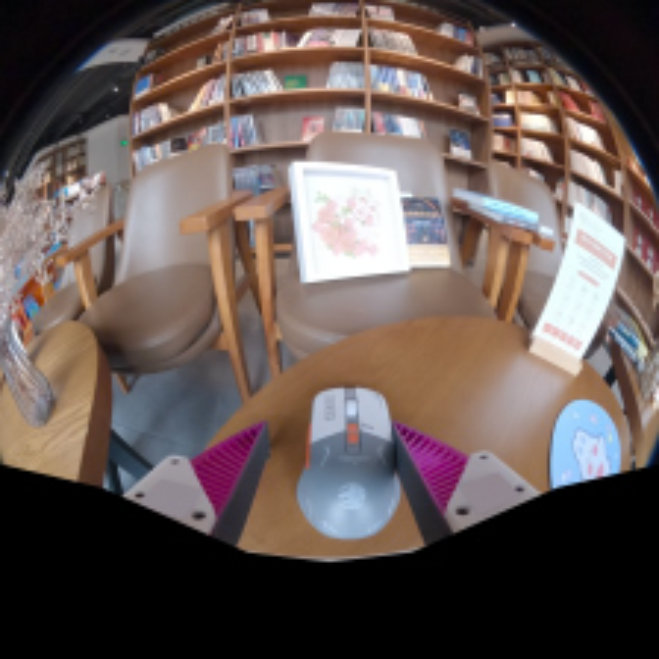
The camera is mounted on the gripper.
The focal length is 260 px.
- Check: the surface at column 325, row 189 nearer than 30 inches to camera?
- Yep
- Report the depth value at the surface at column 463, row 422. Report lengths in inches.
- Approximately 8.0 inches
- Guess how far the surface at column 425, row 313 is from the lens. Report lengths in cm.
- Approximately 49.7 centimetres
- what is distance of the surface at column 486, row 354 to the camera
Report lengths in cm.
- Approximately 27.2 centimetres
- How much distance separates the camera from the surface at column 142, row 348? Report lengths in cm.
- Approximately 42.8 centimetres
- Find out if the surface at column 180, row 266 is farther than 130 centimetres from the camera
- Nope
